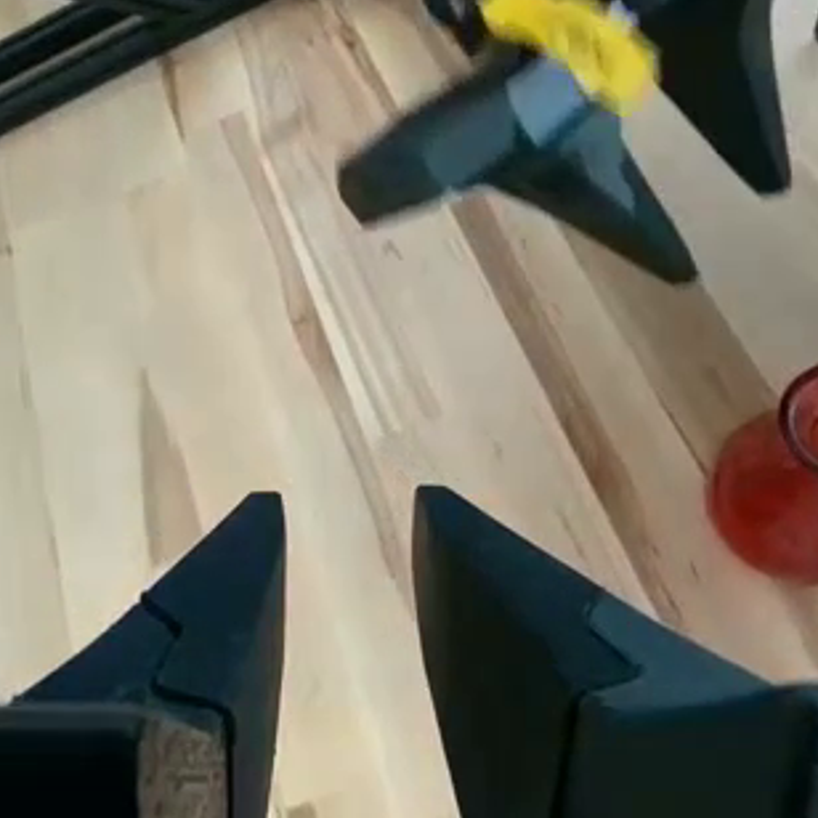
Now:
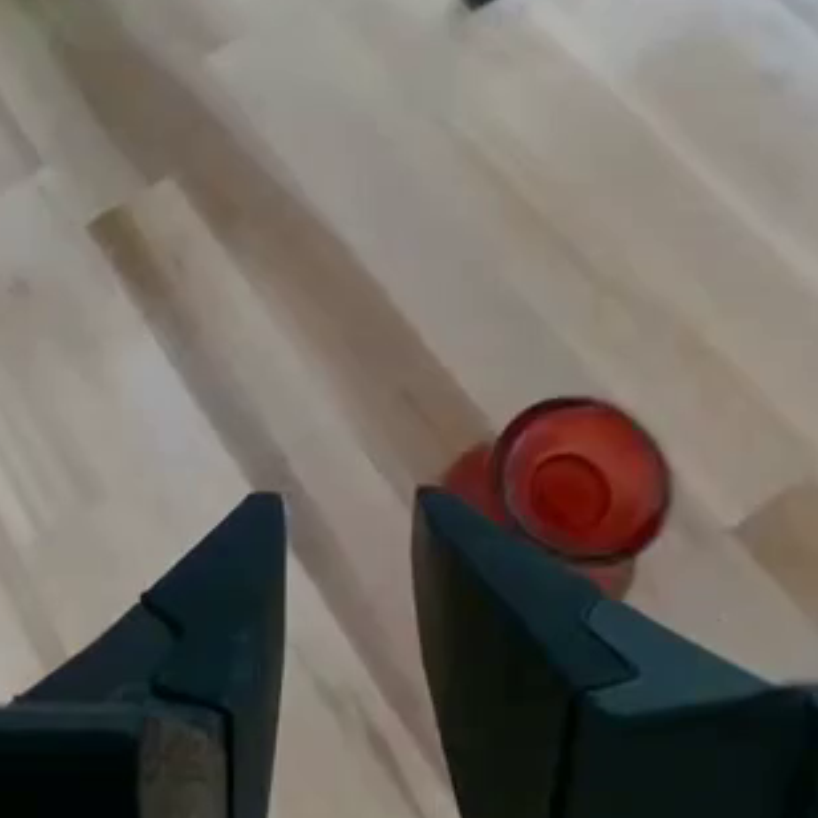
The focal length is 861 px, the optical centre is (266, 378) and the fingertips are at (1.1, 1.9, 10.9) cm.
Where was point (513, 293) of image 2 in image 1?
out of view
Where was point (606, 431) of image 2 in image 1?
out of view
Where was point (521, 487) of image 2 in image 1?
[803, 434]
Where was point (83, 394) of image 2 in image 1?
[432, 336]
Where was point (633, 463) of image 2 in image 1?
out of view
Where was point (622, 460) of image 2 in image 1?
out of view
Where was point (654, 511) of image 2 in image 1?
out of view
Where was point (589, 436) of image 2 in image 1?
out of view
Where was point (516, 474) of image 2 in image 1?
[797, 424]
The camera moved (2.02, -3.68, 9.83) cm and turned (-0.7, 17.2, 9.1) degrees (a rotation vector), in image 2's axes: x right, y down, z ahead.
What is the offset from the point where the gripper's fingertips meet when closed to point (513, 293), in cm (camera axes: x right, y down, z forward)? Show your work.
Same point in image 1: out of view, so can't triangulate
Estimated depth ≈ 34.2 cm
Right of the camera = (x - centre x) × depth / focal length = (513 - 266) × 34.2 / 861 = 9.8 cm
Down from the camera = (y - centre y) × depth / focal length = (293 - 378) × 34.2 / 861 = -3.4 cm
From the fingertips = (right, down, depth) - fingertips = (9.8, -3.4, 34.2) - (1.1, 1.9, 10.9) = (8.7, -5.3, 23.3) cm
Would closing now pinch that exact spot? no
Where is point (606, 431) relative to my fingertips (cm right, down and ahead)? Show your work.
Same point in image 1: out of view, so can't triangulate
Estimated depth ≈ 21.6 cm
Right of the camera = (x - centre x) × depth / focal length = (606 - 266) × 21.6 / 861 = 8.5 cm
Down from the camera = (y - centre y) × depth / focal length = (431 - 378) × 21.6 / 861 = 1.3 cm
From the fingertips = (right, down, depth) - fingertips = (8.5, 1.3, 21.6) - (1.1, 1.9, 10.9) = (7.4, -0.6, 10.7) cm
Would closing now pinch that exact spot? no
